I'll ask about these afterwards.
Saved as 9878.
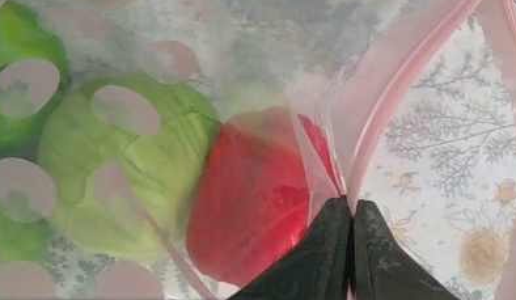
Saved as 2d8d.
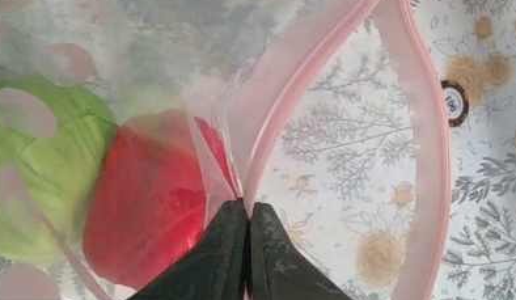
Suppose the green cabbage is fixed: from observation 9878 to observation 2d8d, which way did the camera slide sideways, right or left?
right
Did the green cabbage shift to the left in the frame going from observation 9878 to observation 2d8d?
yes
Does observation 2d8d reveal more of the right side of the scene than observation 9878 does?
yes
